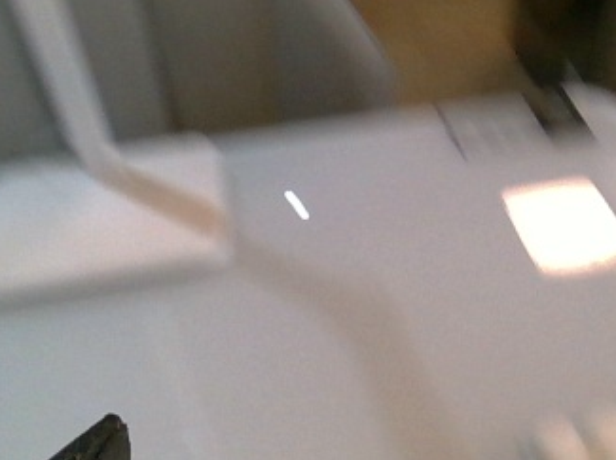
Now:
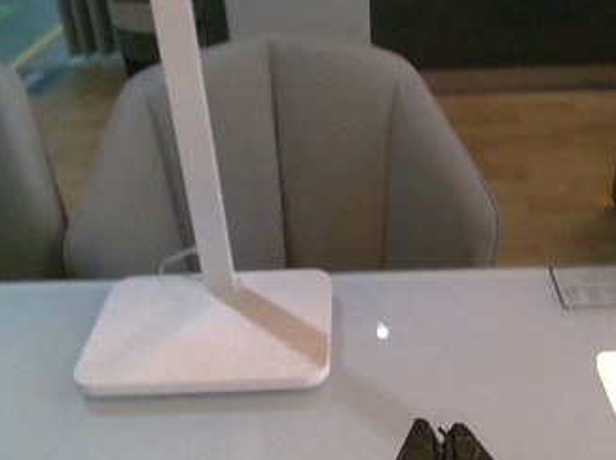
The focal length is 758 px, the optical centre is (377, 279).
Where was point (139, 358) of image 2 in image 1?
[26, 259]
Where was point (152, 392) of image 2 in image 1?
[47, 293]
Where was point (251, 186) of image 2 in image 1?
[120, 56]
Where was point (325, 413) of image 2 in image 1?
[234, 291]
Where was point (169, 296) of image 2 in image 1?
[48, 188]
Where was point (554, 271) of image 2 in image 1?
[447, 116]
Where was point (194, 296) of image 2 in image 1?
[75, 185]
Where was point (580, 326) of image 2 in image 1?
[484, 172]
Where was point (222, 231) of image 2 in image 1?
[94, 111]
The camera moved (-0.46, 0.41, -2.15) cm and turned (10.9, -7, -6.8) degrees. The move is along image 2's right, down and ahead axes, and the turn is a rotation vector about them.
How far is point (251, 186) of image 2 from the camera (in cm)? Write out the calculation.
In image 1: (120, 56)
Lens distortion: small
Corrected for the turn = (120, 56) rotated by (-10.9, 7, 6.8) degrees = (245, 189)
Disparity in x = 245 − 251 = -6 px, too small to triangulate
Depth by eye ≈ 95.9 cm
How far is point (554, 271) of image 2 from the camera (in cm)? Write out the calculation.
In image 1: (447, 116)
Lens distortion: small
Corrected for the turn = (447, 116) rotated by (-10.9, 7, 6.8) degrees = (550, 276)
Disparity in y = 276 − 271 = 5 px, too small to triangulate
Depth by eye ≈ 82.3 cm
